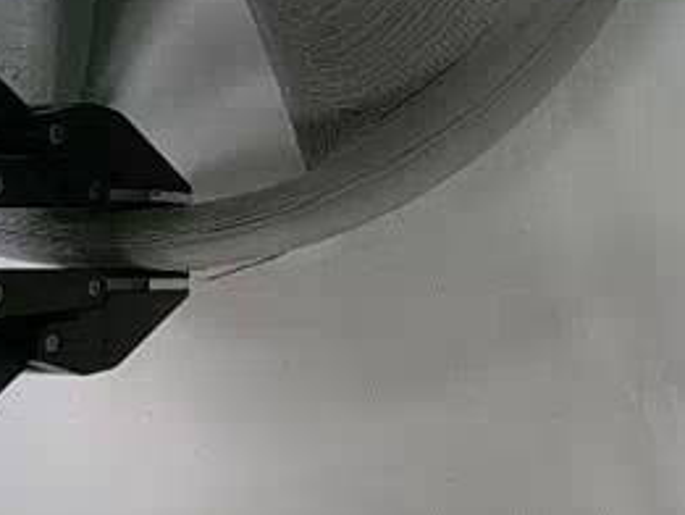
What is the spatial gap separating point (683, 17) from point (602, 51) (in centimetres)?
2.8

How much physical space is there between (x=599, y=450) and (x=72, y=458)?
0.559 ft

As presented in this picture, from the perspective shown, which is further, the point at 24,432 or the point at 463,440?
the point at 24,432

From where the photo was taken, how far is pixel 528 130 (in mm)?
174

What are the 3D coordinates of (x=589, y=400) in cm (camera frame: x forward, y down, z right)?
(17.2, 4.6, 7.8)

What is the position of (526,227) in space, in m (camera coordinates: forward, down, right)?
(0.174, -0.010, 0.058)

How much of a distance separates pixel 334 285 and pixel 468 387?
0.05 m

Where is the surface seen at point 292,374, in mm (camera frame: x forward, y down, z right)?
(187, 37, -15)

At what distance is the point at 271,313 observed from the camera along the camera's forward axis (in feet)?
0.61

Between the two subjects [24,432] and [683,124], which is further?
[24,432]

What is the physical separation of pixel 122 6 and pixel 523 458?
191 millimetres

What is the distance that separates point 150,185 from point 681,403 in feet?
0.55

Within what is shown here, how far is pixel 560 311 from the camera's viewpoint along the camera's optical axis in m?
0.17

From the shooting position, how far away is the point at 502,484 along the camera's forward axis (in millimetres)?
177

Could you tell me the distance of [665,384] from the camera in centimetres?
16.9

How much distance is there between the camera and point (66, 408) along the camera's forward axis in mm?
198

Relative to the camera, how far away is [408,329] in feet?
0.59

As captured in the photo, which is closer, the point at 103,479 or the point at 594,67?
the point at 594,67

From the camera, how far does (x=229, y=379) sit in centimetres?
19.0

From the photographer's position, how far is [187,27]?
18.8 centimetres

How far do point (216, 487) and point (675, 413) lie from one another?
0.488ft
